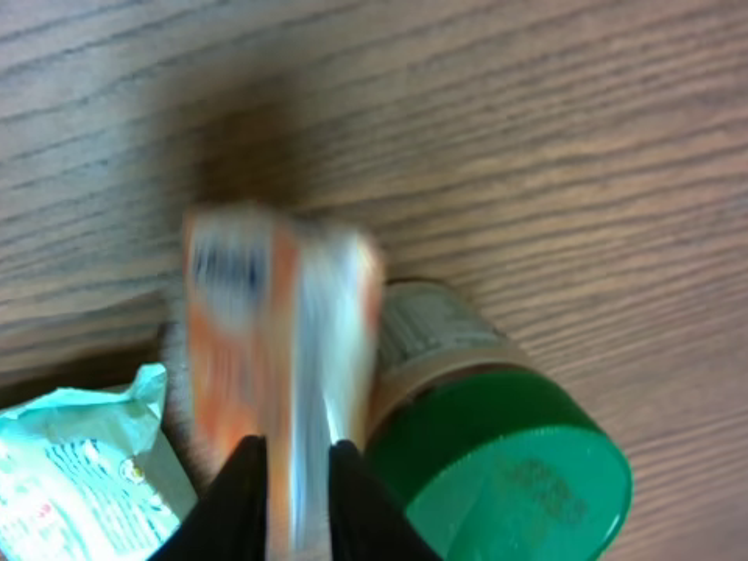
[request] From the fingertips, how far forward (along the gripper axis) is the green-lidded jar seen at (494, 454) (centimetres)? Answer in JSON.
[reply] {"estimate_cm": 1.4}
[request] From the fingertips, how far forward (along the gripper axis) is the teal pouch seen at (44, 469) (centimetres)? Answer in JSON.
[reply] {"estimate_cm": 4.8}
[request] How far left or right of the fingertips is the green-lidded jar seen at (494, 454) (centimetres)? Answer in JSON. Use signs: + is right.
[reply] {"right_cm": 4.3}
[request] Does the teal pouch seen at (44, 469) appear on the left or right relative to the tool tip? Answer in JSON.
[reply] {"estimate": "left"}
